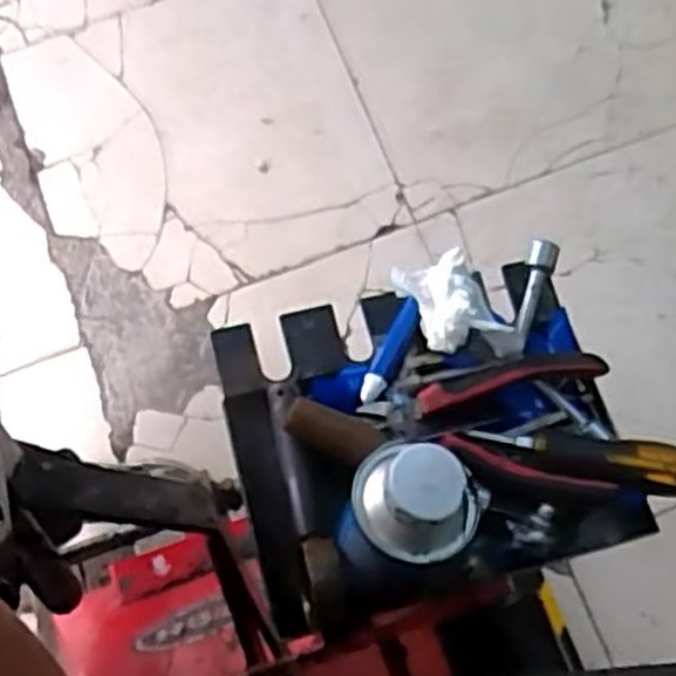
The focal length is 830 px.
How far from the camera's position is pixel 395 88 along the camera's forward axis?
1530 millimetres

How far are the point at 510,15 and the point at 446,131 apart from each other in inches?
11.26

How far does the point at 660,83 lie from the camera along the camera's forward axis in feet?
5.00

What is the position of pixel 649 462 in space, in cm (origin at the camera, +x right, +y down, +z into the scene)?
(19.0, 7.6, 50.8)

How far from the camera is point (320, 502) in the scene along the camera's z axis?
0.51m

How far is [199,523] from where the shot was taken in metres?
0.51

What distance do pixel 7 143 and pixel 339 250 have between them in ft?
2.04

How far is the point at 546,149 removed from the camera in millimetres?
1534

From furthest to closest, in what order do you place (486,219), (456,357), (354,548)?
(486,219)
(456,357)
(354,548)

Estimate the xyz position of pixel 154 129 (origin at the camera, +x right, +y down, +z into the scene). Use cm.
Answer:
(-33.5, -37.9, 151.4)

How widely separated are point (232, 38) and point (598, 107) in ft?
2.24

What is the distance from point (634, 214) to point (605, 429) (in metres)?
1.02

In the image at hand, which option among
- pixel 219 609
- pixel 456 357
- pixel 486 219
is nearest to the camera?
pixel 456 357

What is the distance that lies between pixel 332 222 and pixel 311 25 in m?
0.37

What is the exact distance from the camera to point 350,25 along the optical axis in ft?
5.04

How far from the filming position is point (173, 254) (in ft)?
4.78

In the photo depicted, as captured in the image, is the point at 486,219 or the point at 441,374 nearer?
the point at 441,374

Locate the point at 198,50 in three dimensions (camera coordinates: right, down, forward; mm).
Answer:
(-255, -526, 1522)

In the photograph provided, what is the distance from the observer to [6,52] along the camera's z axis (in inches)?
59.53

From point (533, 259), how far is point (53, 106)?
1.20 m

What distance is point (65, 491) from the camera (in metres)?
0.47

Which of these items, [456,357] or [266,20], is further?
[266,20]

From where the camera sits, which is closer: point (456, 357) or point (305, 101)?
point (456, 357)
